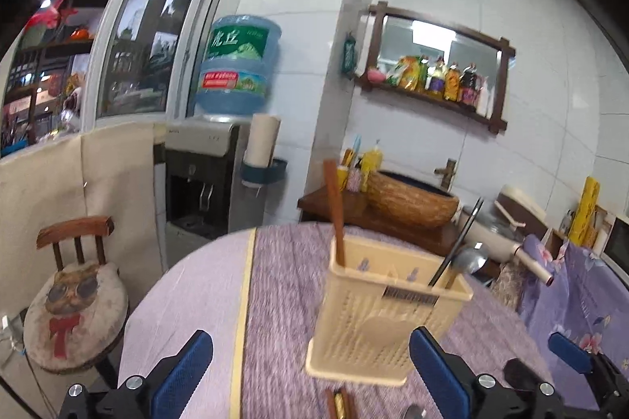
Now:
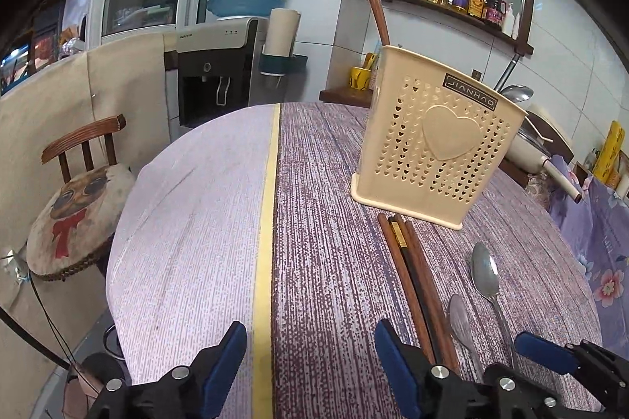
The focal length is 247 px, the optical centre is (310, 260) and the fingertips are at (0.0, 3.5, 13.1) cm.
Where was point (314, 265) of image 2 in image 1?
out of view
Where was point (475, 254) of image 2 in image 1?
[406, 417]
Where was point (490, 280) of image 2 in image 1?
out of view
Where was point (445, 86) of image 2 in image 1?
[386, 295]
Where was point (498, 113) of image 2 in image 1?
[437, 306]
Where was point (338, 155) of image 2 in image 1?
[300, 314]
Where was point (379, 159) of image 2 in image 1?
[326, 349]
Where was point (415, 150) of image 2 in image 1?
[356, 343]
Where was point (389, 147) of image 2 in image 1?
[334, 342]
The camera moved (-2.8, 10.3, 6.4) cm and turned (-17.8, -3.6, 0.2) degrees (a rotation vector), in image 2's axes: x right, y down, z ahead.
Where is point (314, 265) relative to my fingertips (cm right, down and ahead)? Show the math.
In image 1: out of view, so can't triangulate
Depth ≈ 17.5 cm
Right of the camera = (x - centre x) × depth / focal length = (314 - 310) × 17.5 / 247 = 0.3 cm
Down from the camera = (y - centre y) × depth / focal length = (265 - 260) × 17.5 / 247 = 0.4 cm
From the fingertips = (right, down, depth) - fingertips = (0.3, 0.4, 17.5) - (0.0, 3.5, 13.1) = (0.3, -3.1, 4.4) cm
Would closing now pinch that exact spot? no
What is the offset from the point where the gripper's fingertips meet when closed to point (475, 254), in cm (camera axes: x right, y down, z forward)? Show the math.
In image 1: (406, 417)
Lens distortion: too large to triangulate
Depth ≈ 18.8 cm
Right of the camera ≈ 14.9 cm
Down from the camera ≈ -0.5 cm
From the fingertips = (right, down, depth) - fingertips = (14.9, -0.5, 18.8) - (0.0, 3.5, 13.1) = (14.9, -4.0, 5.7) cm
Would closing now pinch that exact spot? no
